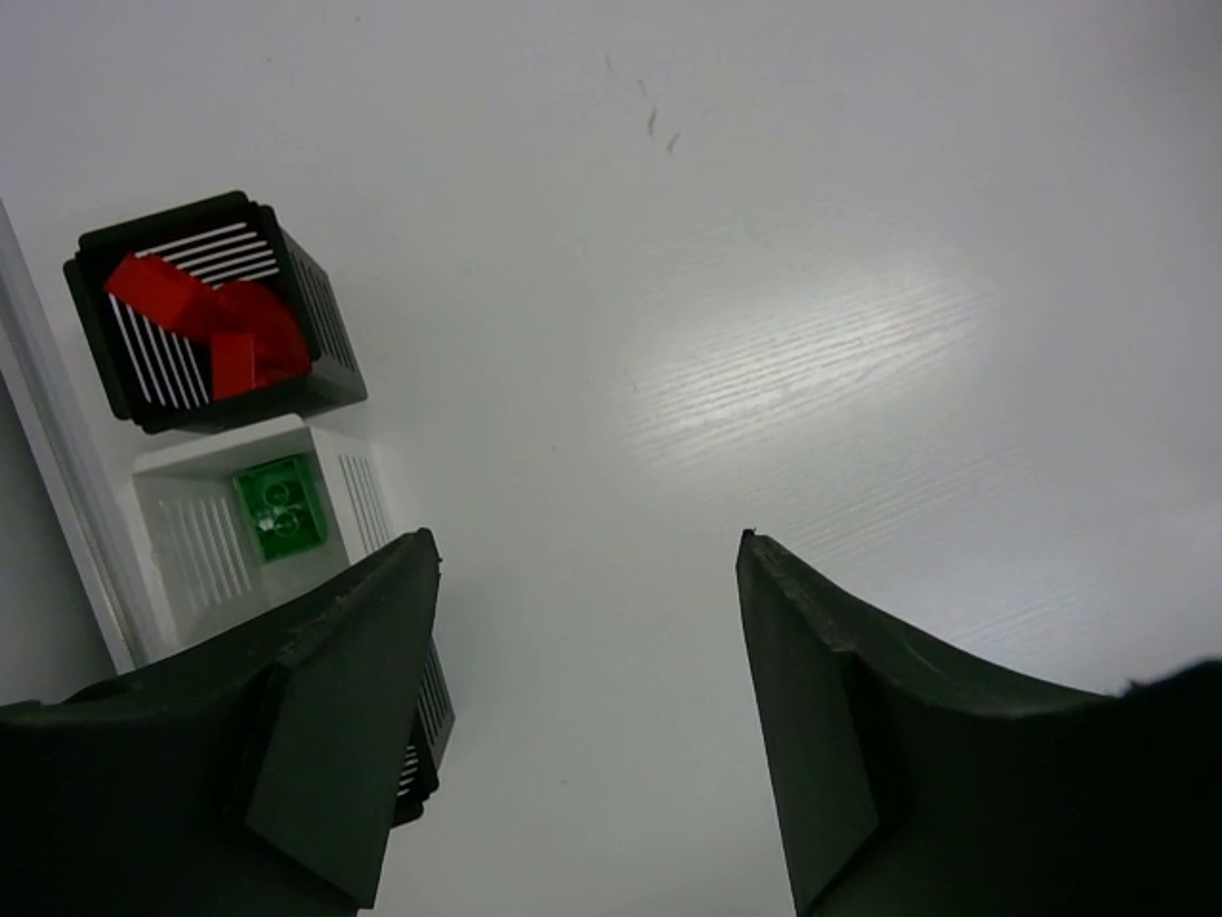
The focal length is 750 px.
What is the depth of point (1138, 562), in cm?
45.6
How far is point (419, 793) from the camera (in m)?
0.31
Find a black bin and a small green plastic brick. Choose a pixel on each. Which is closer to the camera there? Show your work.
Black bin: pixel (226, 237), depth ≈ 32.3 cm
Small green plastic brick: pixel (277, 491), depth ≈ 38.4 cm
Comparison: 32.3 < 38.4
Closer: black bin
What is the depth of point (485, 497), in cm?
41.6
